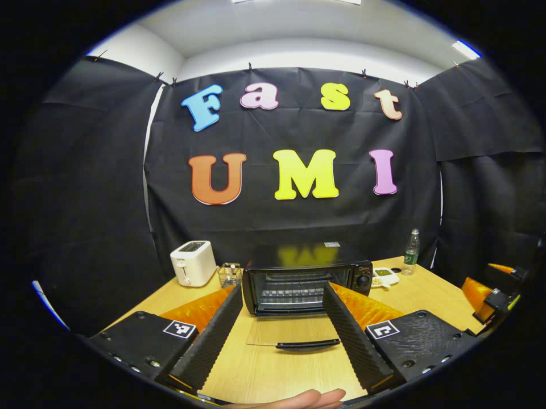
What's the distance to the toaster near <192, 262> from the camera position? 55.5 cm
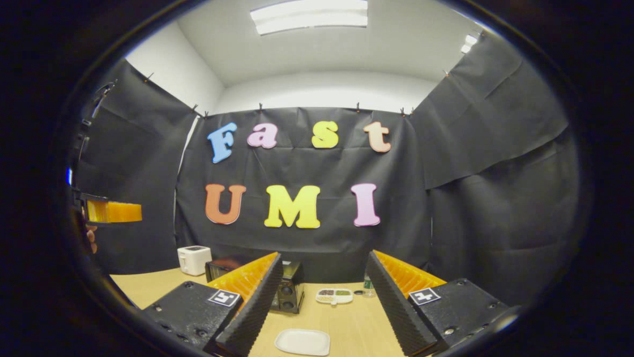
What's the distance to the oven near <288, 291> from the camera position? 43.0 cm
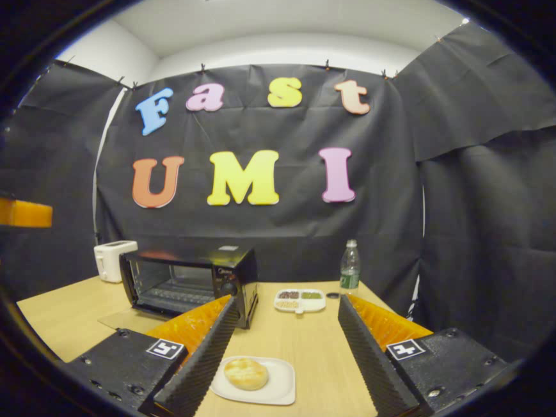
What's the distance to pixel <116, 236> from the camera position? 85.9 cm
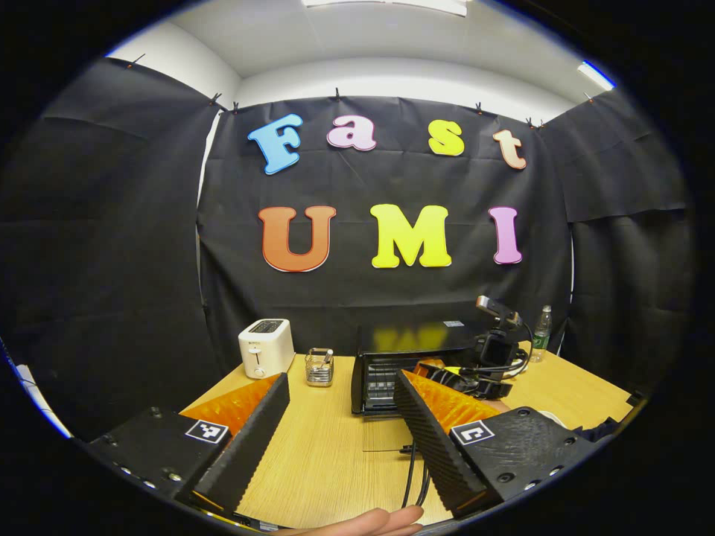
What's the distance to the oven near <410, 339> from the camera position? 47.7 cm
